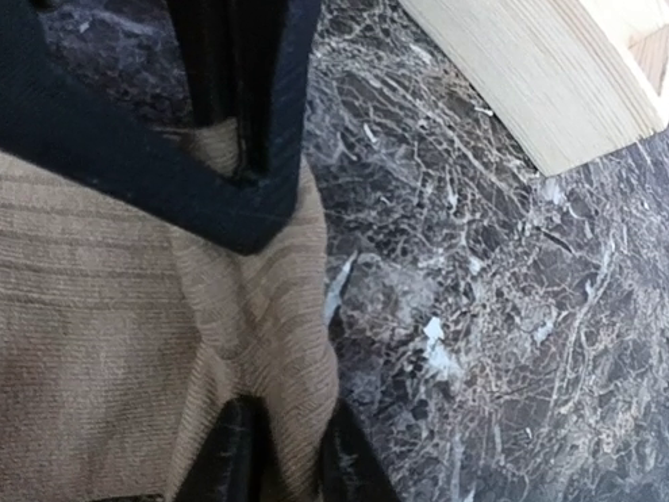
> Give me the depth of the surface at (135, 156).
around 5.1 cm
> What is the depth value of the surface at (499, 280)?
around 14.0 cm
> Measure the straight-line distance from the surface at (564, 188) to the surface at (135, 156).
around 15.9 cm
